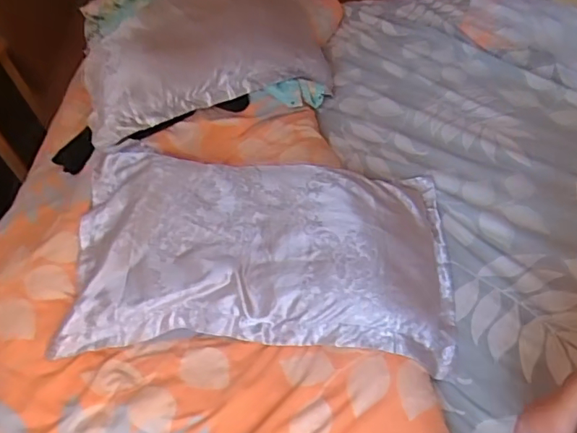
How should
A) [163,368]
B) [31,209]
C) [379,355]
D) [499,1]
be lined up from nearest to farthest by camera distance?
[379,355]
[163,368]
[31,209]
[499,1]

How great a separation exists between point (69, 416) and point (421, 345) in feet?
1.92

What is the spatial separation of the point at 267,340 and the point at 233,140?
0.52 meters

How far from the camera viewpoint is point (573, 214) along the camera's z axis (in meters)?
1.05

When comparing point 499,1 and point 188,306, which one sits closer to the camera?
point 188,306

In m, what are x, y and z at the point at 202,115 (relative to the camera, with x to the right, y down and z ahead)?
(-0.199, -0.239, 1.219)

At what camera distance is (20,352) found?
0.94 meters

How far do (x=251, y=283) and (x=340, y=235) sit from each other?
19.1 centimetres

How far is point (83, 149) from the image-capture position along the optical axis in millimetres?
1240

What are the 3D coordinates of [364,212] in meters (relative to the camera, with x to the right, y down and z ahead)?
(0.158, -0.008, 1.006)

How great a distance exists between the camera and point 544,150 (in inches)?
46.41

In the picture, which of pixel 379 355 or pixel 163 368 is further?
pixel 163 368

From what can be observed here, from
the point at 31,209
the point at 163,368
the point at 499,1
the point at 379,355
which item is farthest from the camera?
the point at 499,1

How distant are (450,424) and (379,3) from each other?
1436 mm

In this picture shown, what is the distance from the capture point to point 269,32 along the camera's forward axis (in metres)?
1.36

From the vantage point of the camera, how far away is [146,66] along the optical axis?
122.8cm

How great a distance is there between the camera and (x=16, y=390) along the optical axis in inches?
35.36

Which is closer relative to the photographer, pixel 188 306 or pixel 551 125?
pixel 188 306

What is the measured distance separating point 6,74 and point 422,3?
159.1 centimetres

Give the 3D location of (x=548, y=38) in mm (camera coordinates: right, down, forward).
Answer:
(807, -553, 1461)

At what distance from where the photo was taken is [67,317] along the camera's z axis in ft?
3.01

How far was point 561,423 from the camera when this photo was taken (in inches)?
22.50

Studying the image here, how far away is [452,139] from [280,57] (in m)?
0.50
